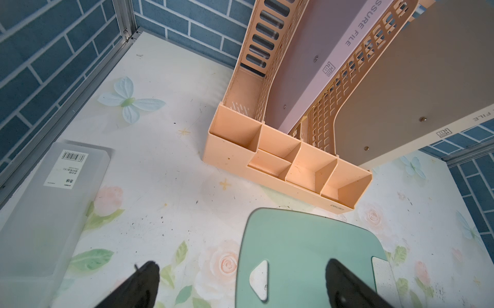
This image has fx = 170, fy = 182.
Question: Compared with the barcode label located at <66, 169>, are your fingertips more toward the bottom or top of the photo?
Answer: bottom

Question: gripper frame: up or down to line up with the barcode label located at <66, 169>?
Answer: down

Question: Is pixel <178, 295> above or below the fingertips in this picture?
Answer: below

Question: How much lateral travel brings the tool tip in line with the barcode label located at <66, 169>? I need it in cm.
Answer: 25.6 centimetres left

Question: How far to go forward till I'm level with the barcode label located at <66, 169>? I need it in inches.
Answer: approx. 6.4 inches

